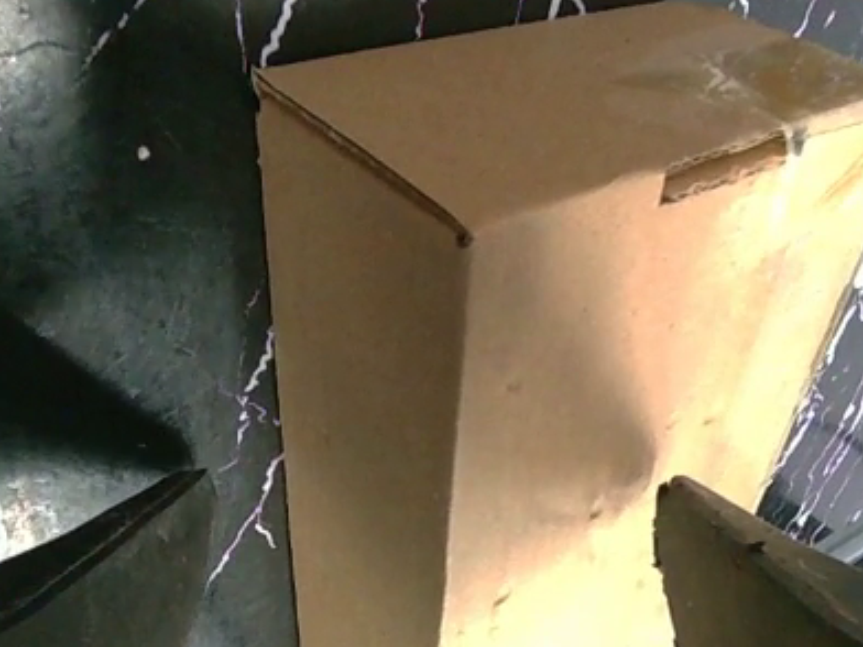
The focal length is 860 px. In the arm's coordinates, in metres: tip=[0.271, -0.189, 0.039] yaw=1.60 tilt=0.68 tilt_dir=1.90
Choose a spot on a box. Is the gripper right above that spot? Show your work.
Box: at (566, 240)
Where the gripper would land: (430, 491)
Error right in the image ≈ 0.003 m
Error up in the image ≈ 0.058 m
Image right, in the arm's axes = (cos(yaw), sin(yaw)) = (cos(1.60), sin(1.60)) = (-0.029, 1.000)
Image up, in the arm's axes = (-sin(yaw), cos(yaw)) = (-1.000, -0.029)
Move = error right * image right + error up * image up = 0.003 * (-0.029, 1.000) + 0.058 * (-1.000, -0.029) = (-0.058, 0.001) m
Target = tip + move = (0.271, -0.189) + (-0.058, 0.001) = (0.213, -0.188) m
Distance to move = sqrt((-0.058)^2 + 0.001^2) = 0.058 m
Lined up (within 0.02 m)? 0.058 >= 0.02, so no
